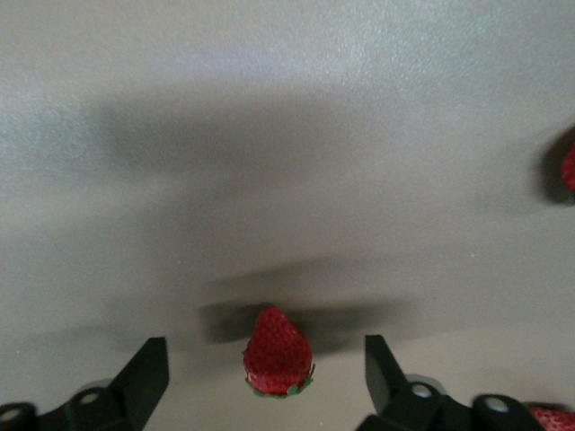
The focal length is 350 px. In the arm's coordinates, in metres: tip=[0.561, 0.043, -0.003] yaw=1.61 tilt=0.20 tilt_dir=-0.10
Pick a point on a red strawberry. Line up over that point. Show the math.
Red strawberry: at (278, 353)
Spot straight below the gripper: (266, 343)
Gap right in the image ≈ 0.006 m
Gap up in the image ≈ 0.005 m (measured in the arm's xy plane; from this camera angle, the point appears below the landing spot)
Image right, in the arm's axes = (cos(yaw), sin(yaw)) = (cos(1.61), sin(1.61)) = (-0.039, 0.999)
Image up, in the arm's axes = (-sin(yaw), cos(yaw)) = (-0.999, -0.039)
Move = gap right · image right + gap up · image up = 0.006 · (-0.039, 0.999) + 0.005 · (-0.999, -0.039) = (-0.005, 0.006) m
New position = tip + move = (0.561, 0.043) + (-0.005, 0.006) = (0.556, 0.049) m
Distance to move = √((-0.005)² + 0.006²) = 0.008 m
Lined up before moving (within 0.02 m)? 0.008 < 0.02, so yes
